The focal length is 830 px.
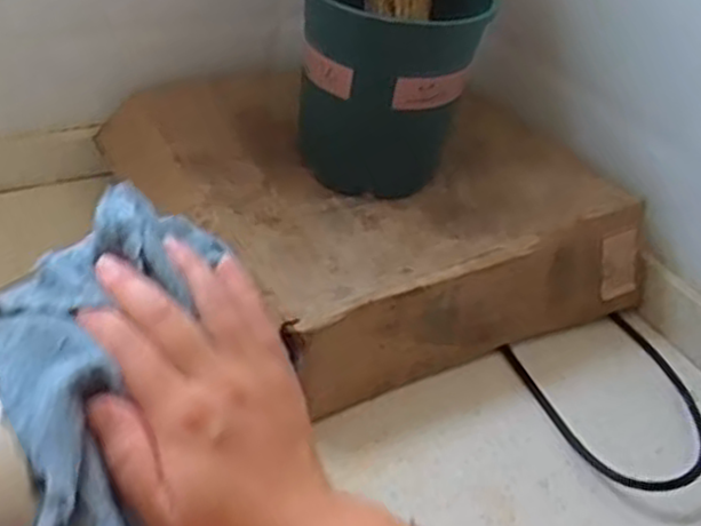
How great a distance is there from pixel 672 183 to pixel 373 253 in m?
0.267

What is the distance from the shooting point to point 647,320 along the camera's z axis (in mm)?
766

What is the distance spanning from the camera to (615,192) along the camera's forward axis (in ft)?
2.400

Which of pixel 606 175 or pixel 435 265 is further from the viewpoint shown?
pixel 606 175

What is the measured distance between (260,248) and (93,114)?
25.0 centimetres

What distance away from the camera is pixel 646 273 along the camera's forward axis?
0.767 metres

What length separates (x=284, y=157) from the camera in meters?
0.758

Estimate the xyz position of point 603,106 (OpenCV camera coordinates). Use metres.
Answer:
(0.232, -0.146, 0.771)

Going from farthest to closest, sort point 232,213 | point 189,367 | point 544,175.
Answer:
1. point 544,175
2. point 232,213
3. point 189,367

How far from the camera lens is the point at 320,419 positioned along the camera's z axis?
2.068 feet

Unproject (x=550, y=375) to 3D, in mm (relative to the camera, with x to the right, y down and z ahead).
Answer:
(157, 85, 696)

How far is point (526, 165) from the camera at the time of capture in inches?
30.67

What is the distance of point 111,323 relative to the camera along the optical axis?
390mm

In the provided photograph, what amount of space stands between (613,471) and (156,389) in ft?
1.250

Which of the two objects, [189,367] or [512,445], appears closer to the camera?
[189,367]

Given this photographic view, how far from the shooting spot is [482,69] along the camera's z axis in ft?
2.817

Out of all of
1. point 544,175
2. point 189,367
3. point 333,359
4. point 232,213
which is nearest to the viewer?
point 189,367

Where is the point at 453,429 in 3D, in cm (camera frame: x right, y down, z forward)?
(7.5, 12.0, 65.4)

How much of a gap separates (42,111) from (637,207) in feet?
1.762

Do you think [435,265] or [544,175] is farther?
[544,175]

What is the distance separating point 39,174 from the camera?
771mm

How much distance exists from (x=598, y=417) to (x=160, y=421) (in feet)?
1.312

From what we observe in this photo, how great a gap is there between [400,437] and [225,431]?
0.289 meters
